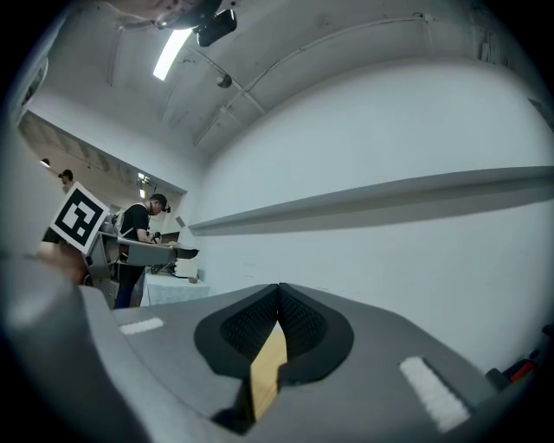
more distant: point [258, 119] or point [254, 202]: point [258, 119]
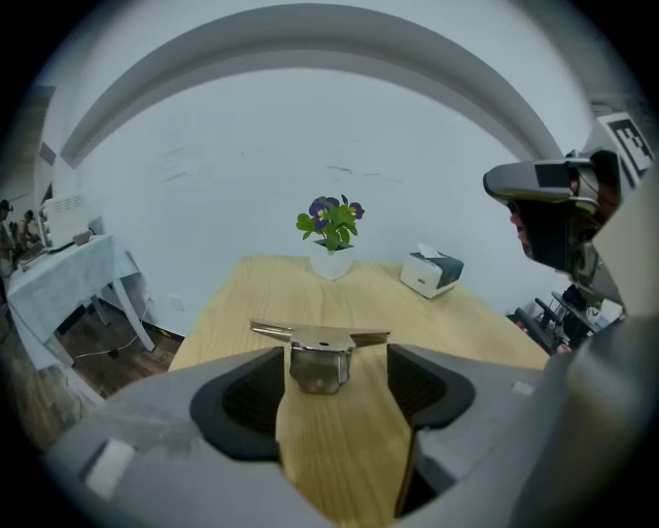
more distant: point [314, 275] or point [227, 232]: point [227, 232]
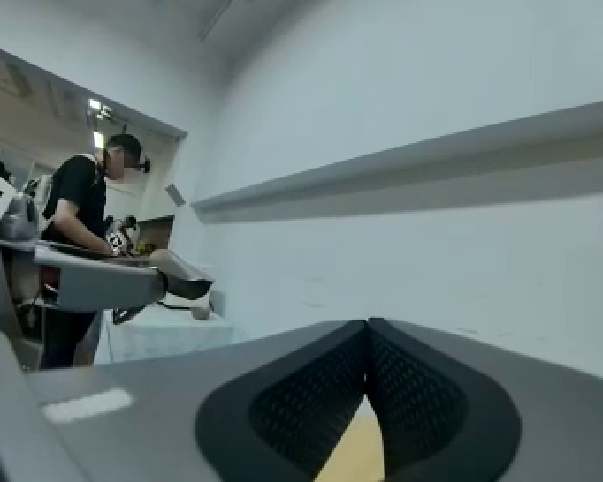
more distant: point [156, 20] or point [398, 232]: point [156, 20]
